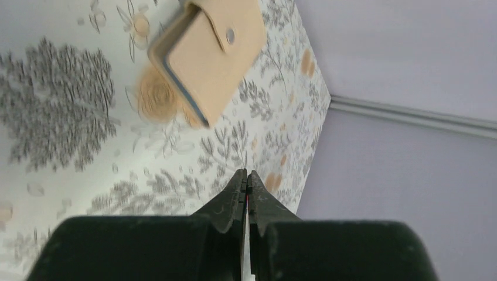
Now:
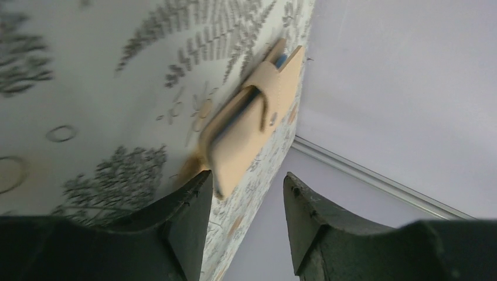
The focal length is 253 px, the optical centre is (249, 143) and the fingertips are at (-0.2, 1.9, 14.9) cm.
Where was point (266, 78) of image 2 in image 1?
out of view
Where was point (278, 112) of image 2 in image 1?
[234, 28]
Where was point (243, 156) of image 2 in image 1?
[217, 81]
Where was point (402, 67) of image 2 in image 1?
out of view
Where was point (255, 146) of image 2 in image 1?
[226, 70]
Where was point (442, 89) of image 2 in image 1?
out of view
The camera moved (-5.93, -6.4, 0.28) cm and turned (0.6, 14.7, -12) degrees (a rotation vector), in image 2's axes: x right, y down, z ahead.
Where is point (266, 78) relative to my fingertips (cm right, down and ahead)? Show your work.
Same point in image 1: out of view, so can't triangulate
Estimated depth ≈ 14.6 cm
Right of the camera = (x − centre x) × depth / focal length = (266 − 249) × 14.6 / 253 = 1.0 cm
Down from the camera = (y − centre y) × depth / focal length = (78 − 143) × 14.6 / 253 = -3.8 cm
From the fingertips = (right, down, depth) − fingertips = (1.0, -3.8, 14.6) − (-0.2, 1.9, 14.9) = (1.2, -5.7, -0.3) cm
If I closed now, would that point be between the fingertips? no
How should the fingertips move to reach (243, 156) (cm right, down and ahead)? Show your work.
Same point in image 1: (217, 81)
Lens distortion: small
With the camera's turn undone = (217, 81) rotated by (-0.6, -14.7, 12) degrees = (163, 67)
Disparity in y = 67 − 156 = -89 px
Pixels from centre = 67 − 143 = -76 px
Depth = (focal length × move down − pixels from centre × move ahead) / disparity = (253 × (-6.4) − (-76) × 0.28) / (-89) = (-1619.2 − (-21.28)) / (-89) = -1597.92 / (-89) = 18.0 cm
Right of the camera = (x − centre x) × depth / focal length = (243 − 249) × 18.0 / 253 = -0.4 cm
Down from the camera = (y − centre y) × depth / focal length = (156 − 143) × 18.0 / 253 = 0.9 cm
From the fingertips = (right, down, depth) − fingertips = (-0.4, 0.9, 18.0) − (-0.2, 1.9, 14.9) = (-0.2, -1.0, 3.1) cm
If I closed now, would that point be between the fingertips? no
